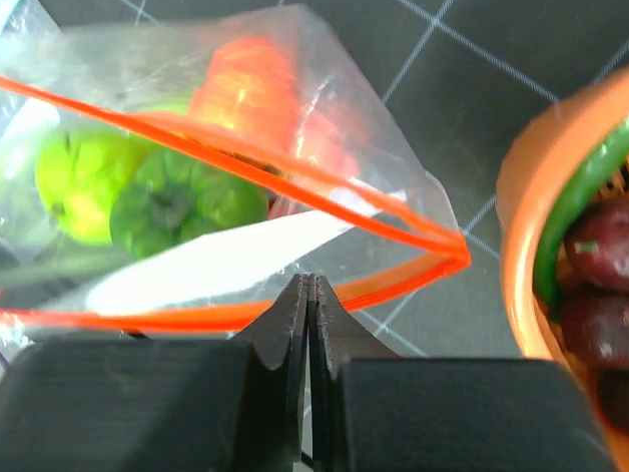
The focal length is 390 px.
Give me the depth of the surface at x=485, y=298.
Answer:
31.6 centimetres
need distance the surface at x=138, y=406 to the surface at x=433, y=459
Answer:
2.3 centimetres
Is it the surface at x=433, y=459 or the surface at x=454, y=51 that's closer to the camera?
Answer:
the surface at x=433, y=459
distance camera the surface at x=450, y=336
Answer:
33.5 centimetres
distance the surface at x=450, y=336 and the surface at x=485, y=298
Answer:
4.6 centimetres
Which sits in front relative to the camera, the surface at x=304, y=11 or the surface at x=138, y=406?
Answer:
the surface at x=138, y=406
